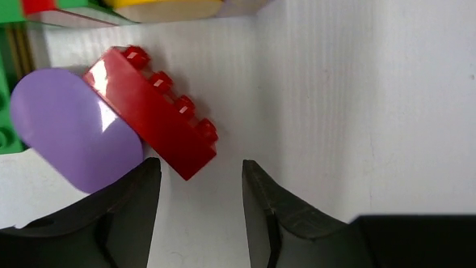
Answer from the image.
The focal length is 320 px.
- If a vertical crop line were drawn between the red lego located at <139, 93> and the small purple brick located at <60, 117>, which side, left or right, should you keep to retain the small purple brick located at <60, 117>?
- left
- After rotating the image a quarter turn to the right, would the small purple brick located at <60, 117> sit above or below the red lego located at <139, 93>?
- above
